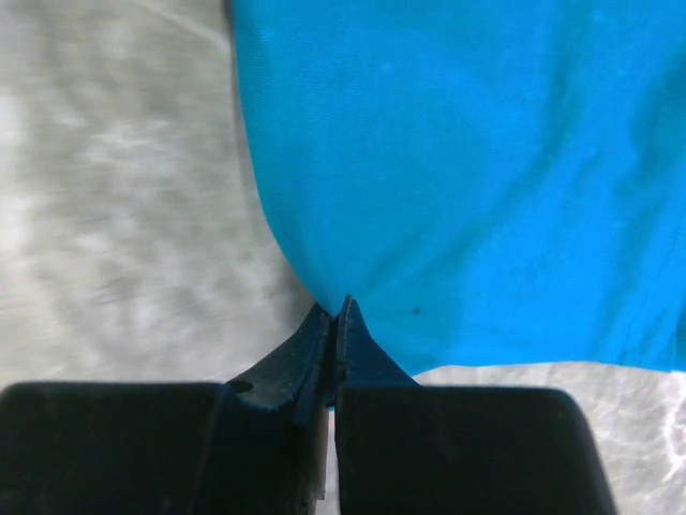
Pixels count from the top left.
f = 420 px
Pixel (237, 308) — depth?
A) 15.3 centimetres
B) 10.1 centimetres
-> A)
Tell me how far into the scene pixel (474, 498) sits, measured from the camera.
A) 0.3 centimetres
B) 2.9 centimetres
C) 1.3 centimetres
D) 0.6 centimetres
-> B)
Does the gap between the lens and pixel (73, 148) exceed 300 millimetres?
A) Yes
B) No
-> B)
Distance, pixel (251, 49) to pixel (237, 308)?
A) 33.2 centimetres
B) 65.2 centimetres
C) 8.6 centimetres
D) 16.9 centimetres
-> C)
